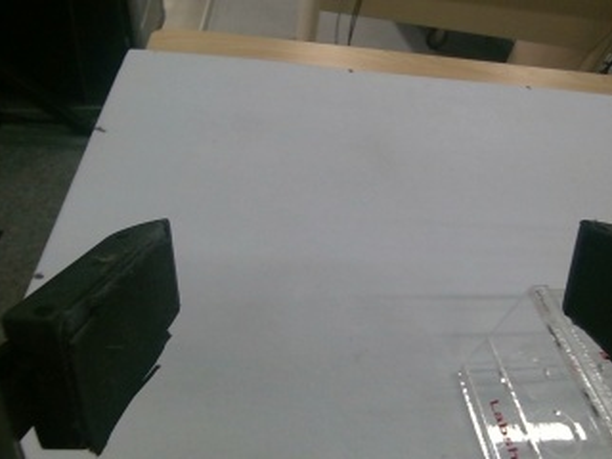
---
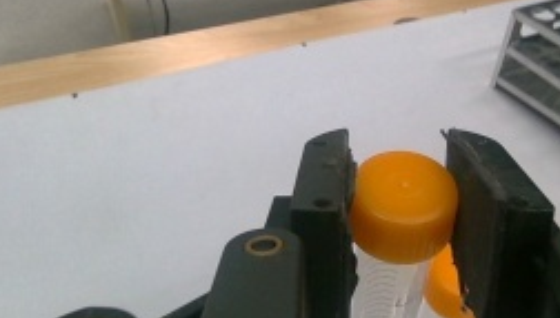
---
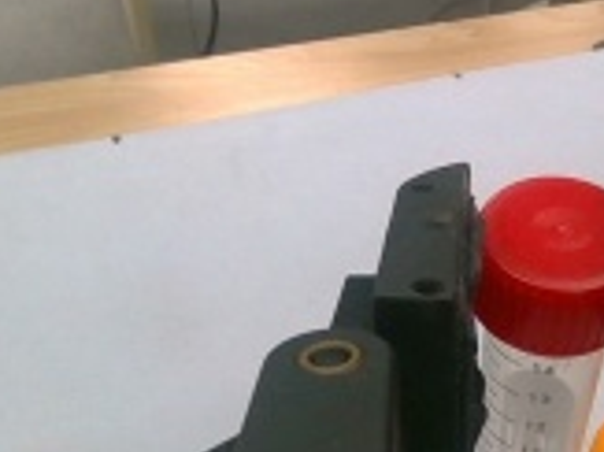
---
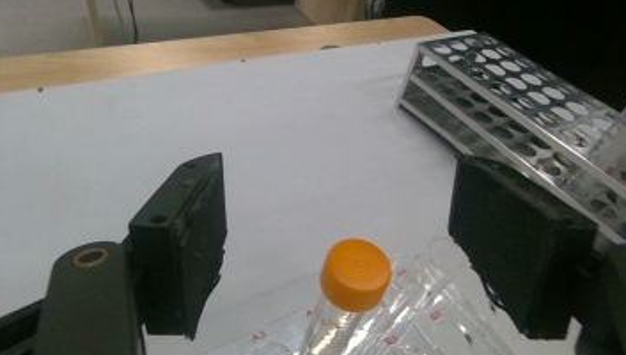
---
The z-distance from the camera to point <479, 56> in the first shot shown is two hundred twenty-three centimetres.
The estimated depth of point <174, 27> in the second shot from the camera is one hundred ninety-three centimetres.
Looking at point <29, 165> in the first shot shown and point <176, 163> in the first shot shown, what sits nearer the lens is point <176, 163> in the first shot shown.
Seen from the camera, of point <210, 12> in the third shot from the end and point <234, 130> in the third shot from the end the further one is point <210, 12> in the third shot from the end.
